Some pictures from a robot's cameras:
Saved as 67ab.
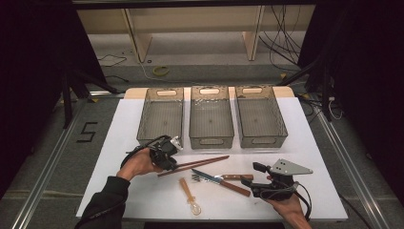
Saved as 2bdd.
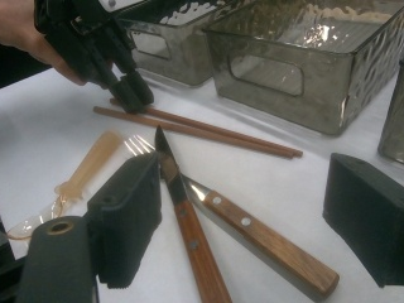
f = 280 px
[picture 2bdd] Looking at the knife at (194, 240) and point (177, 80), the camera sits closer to the knife at (194, 240).
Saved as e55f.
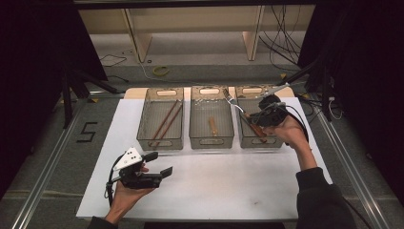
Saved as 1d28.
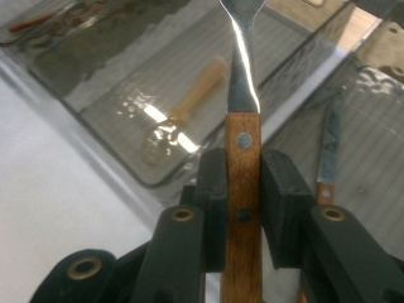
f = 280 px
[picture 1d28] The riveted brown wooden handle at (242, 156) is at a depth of 3.4in.
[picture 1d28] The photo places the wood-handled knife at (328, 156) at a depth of 9.7in.
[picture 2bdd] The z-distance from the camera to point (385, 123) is 7.4in.
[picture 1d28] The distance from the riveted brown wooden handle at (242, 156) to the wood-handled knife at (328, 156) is 7.5in.
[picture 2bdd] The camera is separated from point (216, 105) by 12.0in.
